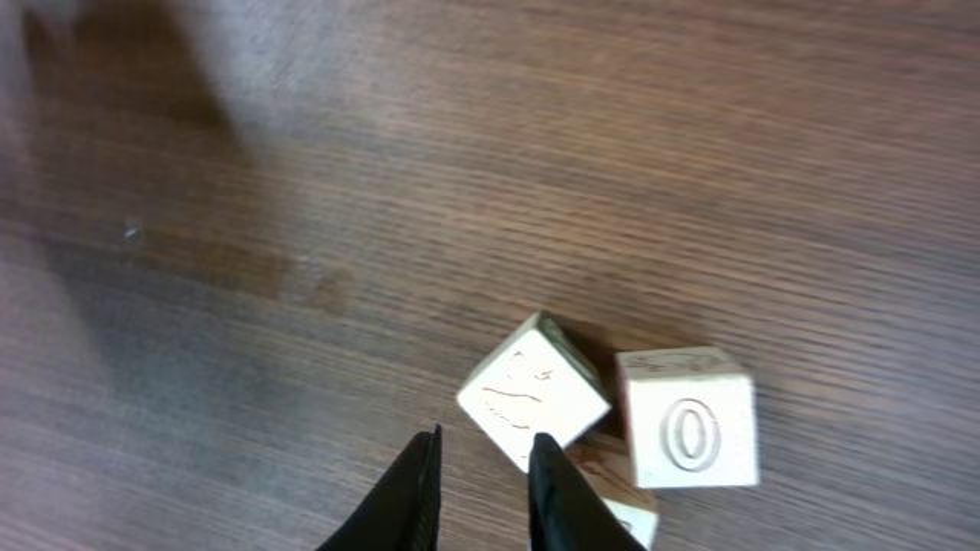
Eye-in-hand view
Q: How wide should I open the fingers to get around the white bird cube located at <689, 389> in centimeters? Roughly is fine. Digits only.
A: 3
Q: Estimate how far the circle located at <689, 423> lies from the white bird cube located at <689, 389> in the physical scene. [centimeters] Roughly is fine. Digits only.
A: 1
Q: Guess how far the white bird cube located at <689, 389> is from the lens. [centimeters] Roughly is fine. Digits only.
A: 12
